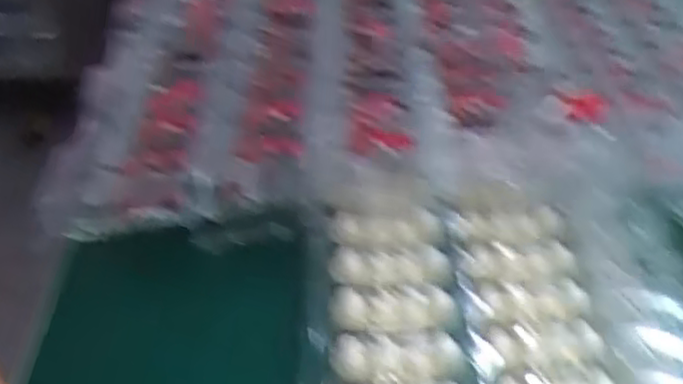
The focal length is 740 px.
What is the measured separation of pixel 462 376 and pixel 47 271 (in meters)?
1.646

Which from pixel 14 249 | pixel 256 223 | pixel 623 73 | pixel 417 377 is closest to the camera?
pixel 417 377

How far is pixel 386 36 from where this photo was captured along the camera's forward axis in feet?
1.901

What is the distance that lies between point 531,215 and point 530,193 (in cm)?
1.5

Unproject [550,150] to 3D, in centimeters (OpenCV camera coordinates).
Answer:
(12.7, -2.5, 43.8)

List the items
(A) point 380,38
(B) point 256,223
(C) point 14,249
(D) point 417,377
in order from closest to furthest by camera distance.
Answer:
1. (D) point 417,377
2. (B) point 256,223
3. (A) point 380,38
4. (C) point 14,249

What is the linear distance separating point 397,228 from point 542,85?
151 mm

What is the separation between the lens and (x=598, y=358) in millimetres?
374

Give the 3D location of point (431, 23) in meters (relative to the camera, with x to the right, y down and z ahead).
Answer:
(0.074, -0.138, 0.607)

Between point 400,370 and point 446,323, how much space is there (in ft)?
0.124

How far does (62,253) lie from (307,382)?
5.085 ft

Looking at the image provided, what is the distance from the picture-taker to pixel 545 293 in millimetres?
404

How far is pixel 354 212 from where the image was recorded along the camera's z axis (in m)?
0.446

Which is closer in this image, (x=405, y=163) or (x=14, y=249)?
(x=405, y=163)

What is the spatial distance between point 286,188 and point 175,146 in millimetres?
81

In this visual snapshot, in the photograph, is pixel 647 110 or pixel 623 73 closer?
pixel 647 110

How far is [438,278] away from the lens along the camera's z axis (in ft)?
1.349

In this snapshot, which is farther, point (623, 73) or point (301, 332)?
point (623, 73)

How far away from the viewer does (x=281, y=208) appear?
0.427 m

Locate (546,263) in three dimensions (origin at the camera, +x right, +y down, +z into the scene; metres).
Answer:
(0.123, 0.043, 0.433)

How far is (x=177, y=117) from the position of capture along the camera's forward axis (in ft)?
1.576

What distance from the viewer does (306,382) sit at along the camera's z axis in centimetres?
38.9

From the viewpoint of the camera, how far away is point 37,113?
1.700 m
